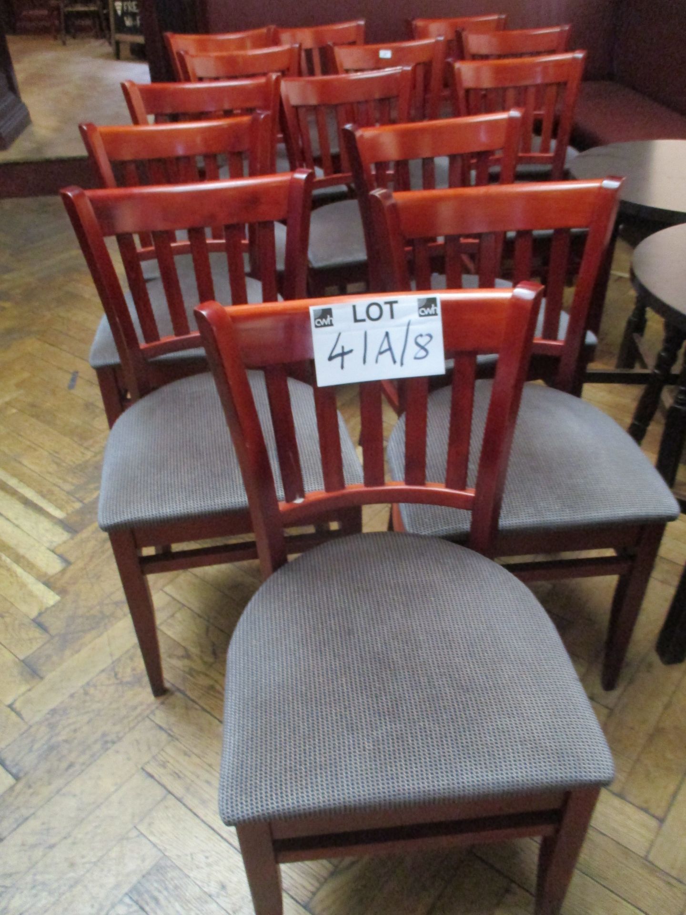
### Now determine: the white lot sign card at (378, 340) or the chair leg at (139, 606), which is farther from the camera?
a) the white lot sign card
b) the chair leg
b

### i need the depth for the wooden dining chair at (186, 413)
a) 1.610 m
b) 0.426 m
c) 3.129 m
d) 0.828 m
a

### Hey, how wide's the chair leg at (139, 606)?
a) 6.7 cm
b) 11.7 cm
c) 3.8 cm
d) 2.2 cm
c

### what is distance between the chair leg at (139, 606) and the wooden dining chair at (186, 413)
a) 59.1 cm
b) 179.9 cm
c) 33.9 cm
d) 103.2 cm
c

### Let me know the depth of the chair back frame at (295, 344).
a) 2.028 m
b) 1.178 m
b

